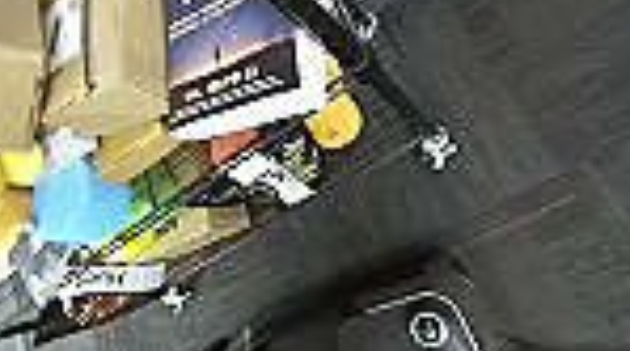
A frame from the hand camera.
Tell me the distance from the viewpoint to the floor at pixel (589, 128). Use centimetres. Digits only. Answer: 73.1
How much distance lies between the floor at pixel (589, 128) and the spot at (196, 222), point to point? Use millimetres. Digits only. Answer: 801
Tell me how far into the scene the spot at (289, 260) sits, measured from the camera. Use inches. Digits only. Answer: 40.1
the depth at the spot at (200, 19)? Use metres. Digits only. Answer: 0.367
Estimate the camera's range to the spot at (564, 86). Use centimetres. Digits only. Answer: 75.0
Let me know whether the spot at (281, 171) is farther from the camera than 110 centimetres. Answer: No.
